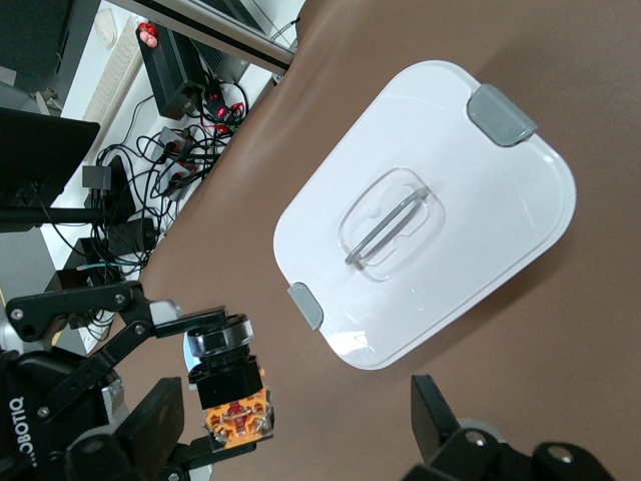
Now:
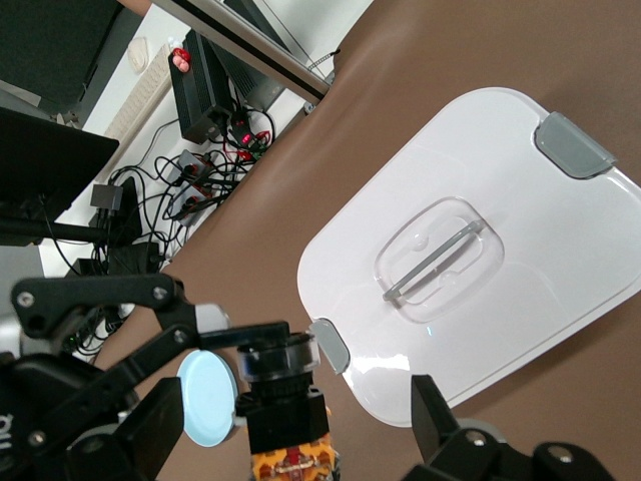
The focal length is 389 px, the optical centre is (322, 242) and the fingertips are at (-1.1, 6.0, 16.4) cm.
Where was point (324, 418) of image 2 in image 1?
[257, 378]
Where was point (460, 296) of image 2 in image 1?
[411, 256]
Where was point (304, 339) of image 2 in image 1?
[241, 320]
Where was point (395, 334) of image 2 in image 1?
[359, 292]
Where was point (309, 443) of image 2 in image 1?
[246, 397]
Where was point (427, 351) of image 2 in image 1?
[386, 305]
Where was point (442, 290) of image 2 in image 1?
[396, 251]
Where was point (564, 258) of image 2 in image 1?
[494, 218]
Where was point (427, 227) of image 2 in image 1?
[380, 196]
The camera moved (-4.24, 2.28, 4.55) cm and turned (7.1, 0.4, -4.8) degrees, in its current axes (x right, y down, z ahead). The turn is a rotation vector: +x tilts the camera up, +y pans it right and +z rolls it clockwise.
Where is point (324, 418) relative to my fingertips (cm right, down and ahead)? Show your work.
Match in image 1: (257, 378)
Lens distortion: small
With the camera's turn undone = (257, 378) rotated by (-7.1, -0.4, 4.8) degrees = (237, 428)
Disparity in x = 237 - 324 = -87 px
Pixels from centre = 237 - 322 = -85 px
Depth = (focal length × move right - pixels from centre × move ahead) / disparity = (389 × (-4.24) - (-85) × 4.55) / (-87) = (-1649.36 - (-386.75)) / (-87) = -1262.61 / (-87) = 14.5 cm
Right of the camera = (x - centre x) × depth / focal length = (324 - 322) × 14.5 / 389 = 0.1 cm
Down from the camera = (y - centre y) × depth / focal length = (418 - 242) × 14.5 / 389 = 6.6 cm
From the fingertips = (right, down, depth) - fingertips = (0.1, 6.6, 14.5) - (-1.1, 6.0, 16.4) = (1.2, 0.6, -1.9) cm
Would the fingertips close on that exact spot? yes
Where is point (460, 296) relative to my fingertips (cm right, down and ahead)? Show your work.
Match in image 1: (411, 256)
Lens distortion: small
With the camera's turn undone = (411, 256) rotated by (-7.1, -0.4, 4.8) degrees = (406, 312)
Disparity in x = 406 - 460 = -54 px
Pixels from centre = 406 - 322 = 84 px
Depth = (focal length × move right - pixels from centre × move ahead) / disparity = (389 × (-4.24) - 84 × 4.55) / (-54) = (-1649.36 - 382.2) / (-54) = -2031.56 / (-54) = 37.6 cm
Right of the camera = (x - centre x) × depth / focal length = (460 - 322) × 37.6 / 389 = 13.3 cm
Down from the camera = (y - centre y) × depth / focal length = (296 - 242) × 37.6 / 389 = 5.2 cm
From the fingertips = (right, down, depth) - fingertips = (13.3, 5.2, 37.6) - (-1.1, 6.0, 16.4) = (14.4, -0.8, 21.2) cm
Would the fingertips close on that exact spot? no
